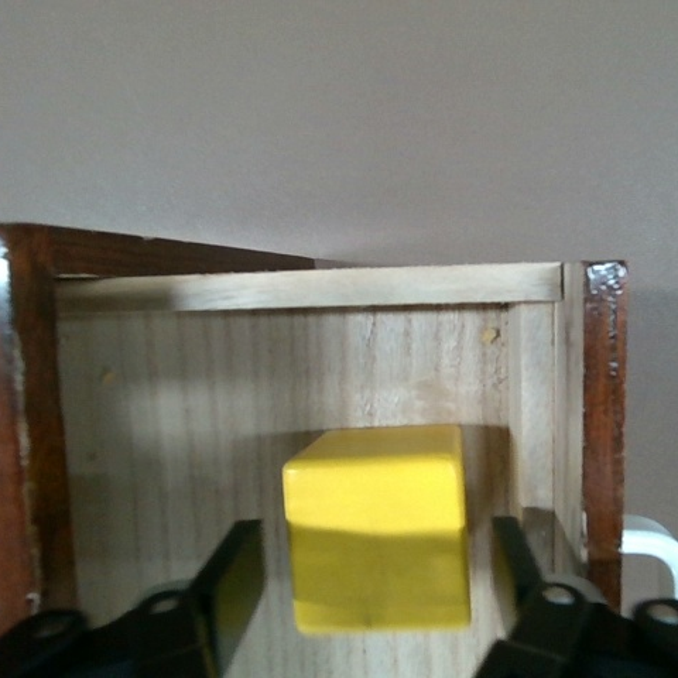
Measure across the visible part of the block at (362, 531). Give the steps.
Physical size: about 4.9 cm
Endpoints: (289, 535), (468, 526)
Size in the image = sqrt((468 - 289)^2 + (535 - 526)^2) = 179 px
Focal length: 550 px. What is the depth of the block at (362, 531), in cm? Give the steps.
Depth = focal length * physical size / size in the image = 550 * 4.9 / 179 = 15.1 cm
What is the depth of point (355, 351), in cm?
18.5
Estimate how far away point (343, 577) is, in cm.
14.9
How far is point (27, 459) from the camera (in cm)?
11.7
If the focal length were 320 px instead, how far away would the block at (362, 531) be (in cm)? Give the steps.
Depth = focal length * physical size / size in the image = 320 * 4.9 / 179 = 8.8 cm
